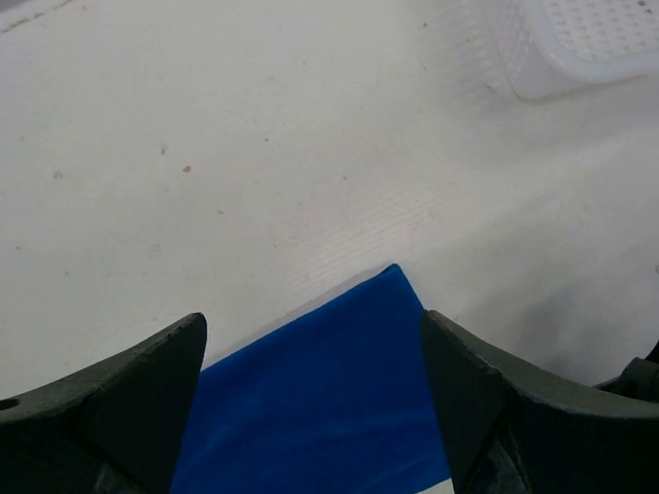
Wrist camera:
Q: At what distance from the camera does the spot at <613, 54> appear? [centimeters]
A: 35.6 cm
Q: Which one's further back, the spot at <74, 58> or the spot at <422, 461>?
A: The spot at <74, 58>
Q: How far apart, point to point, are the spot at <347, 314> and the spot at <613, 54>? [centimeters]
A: 33.3 cm
